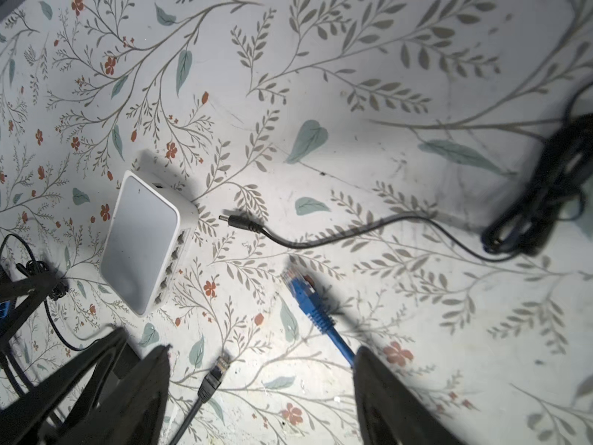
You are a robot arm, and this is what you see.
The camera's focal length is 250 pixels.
Along the gripper's pointing axis, does a displacement of 25 cm bring the fingertips beyond the plane level with the white switch at pixel x=145, y=238?
yes

which vertical way in the frame should the gripper move to line up with the black network plug at pixel x=215, y=375?
down

To put the black barrel plug at pixel x=240, y=223 where the white switch at pixel x=145, y=238 is, should it go right or left in the photo?
left

Determine whether the black network plug at pixel x=215, y=375 is down or up from the black barrel plug at pixel x=240, y=223 in the image.
down

quick one: does the black network plug at pixel x=215, y=375 have to move left or right to line up with the gripper?
right

In the frame, which way do you look from the black network plug at pixel x=215, y=375 to find the white switch at pixel x=145, y=238: down or up?
up

